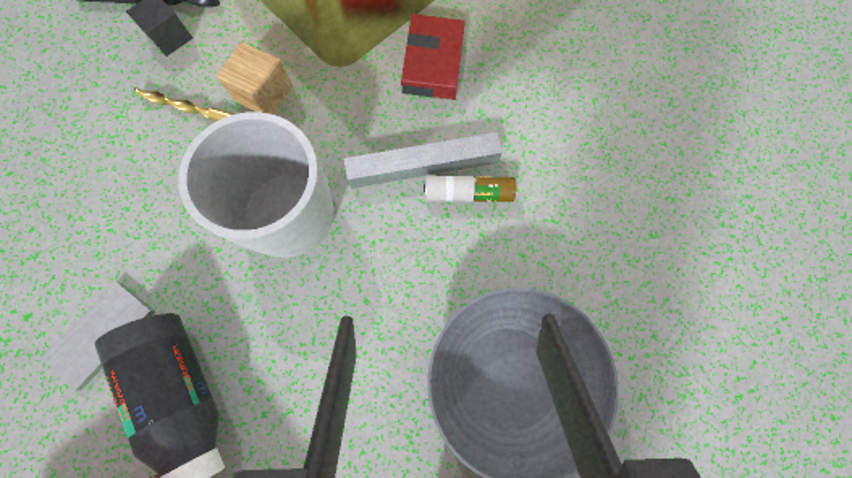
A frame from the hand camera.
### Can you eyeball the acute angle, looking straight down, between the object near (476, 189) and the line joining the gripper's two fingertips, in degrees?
about 1 deg

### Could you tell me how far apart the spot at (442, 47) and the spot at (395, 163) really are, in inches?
about 4 inches

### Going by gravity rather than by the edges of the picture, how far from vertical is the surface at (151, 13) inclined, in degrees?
about 90 deg

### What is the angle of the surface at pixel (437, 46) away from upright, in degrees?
about 90 deg

